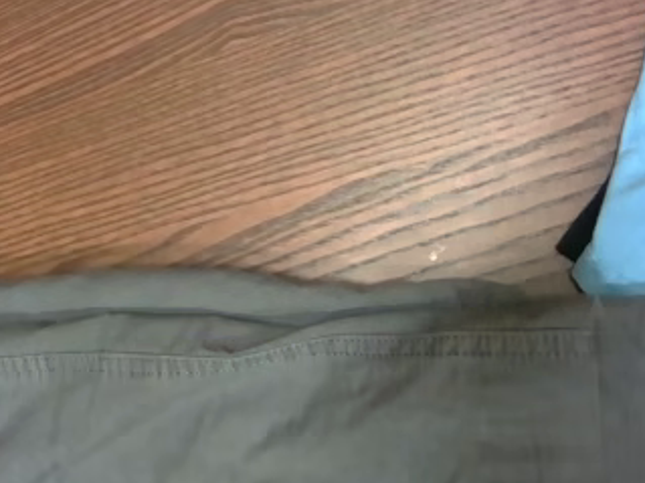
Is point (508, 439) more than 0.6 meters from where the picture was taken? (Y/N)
N
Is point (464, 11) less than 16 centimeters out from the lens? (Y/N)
N
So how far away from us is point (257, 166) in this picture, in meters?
~0.318 meters
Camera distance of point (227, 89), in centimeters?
~32.3 centimeters
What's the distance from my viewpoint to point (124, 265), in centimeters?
~33.6 centimeters
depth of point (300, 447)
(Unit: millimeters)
~311 millimeters
